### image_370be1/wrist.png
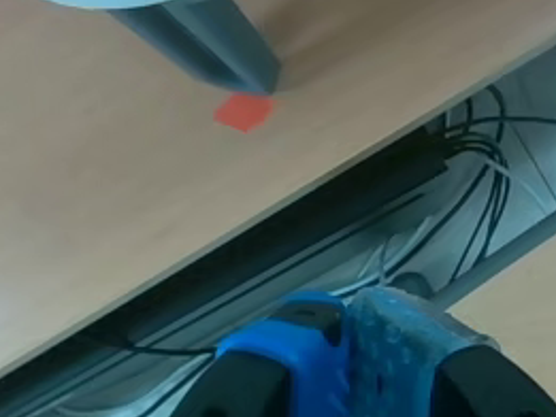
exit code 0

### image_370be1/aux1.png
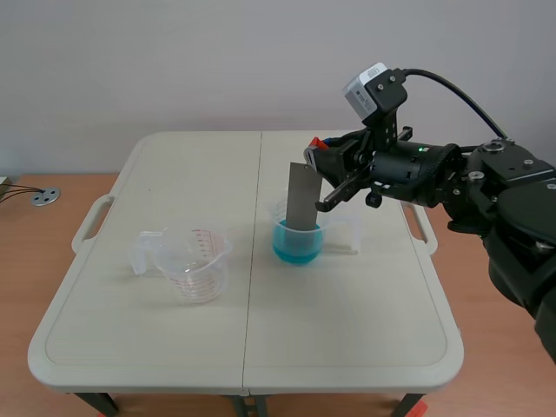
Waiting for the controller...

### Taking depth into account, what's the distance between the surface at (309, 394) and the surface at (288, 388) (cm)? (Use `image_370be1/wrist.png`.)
Roughly 0.8 cm

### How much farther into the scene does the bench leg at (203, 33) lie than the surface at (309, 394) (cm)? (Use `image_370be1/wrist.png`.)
Roughly 19.0 cm

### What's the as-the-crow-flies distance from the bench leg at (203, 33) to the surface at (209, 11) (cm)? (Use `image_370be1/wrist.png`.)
Roughly 1.6 cm

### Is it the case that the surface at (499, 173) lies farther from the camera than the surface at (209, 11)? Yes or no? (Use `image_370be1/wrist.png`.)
Yes

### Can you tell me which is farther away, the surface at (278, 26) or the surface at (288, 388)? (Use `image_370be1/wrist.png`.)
The surface at (278, 26)

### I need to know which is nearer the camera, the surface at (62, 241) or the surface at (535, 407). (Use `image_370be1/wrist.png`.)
The surface at (535, 407)

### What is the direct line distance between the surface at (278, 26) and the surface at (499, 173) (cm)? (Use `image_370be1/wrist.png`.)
Roughly 65.3 cm

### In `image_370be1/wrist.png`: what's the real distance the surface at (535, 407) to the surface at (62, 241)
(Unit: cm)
Roughly 37.4 cm

